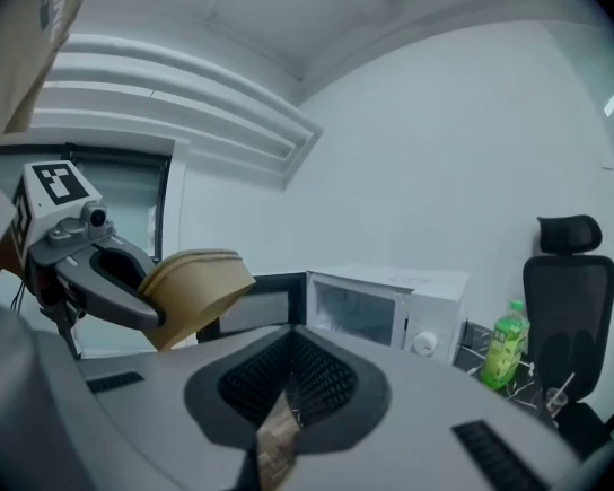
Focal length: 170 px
3D dist the surface at (233,133) to the surface at (303,227)	101 cm
further back: the surface at (361,196) or the surface at (239,313)	The surface at (361,196)
the surface at (356,160)-to-surface at (264,178) depth gap	40 cm
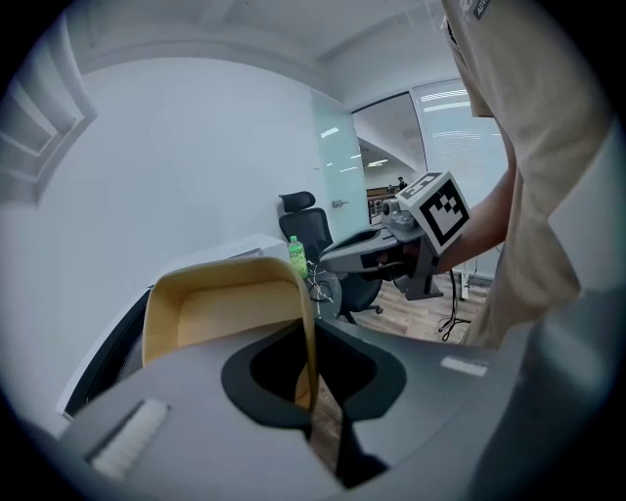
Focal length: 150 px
3D dist the container at (220,308) to the surface at (445,227)	25 cm
further back: the container at (220,308) or the surface at (420,335)	The surface at (420,335)
the surface at (445,227)-to-surface at (308,216) depth gap	112 cm
